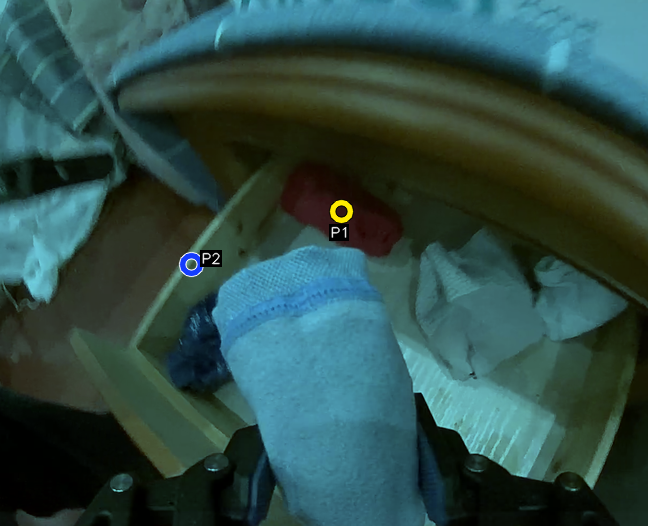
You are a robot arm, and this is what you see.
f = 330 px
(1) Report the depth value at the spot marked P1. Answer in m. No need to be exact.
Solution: 0.28
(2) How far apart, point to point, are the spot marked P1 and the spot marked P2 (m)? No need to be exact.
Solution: 0.14
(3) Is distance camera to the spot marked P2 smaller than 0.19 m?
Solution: no
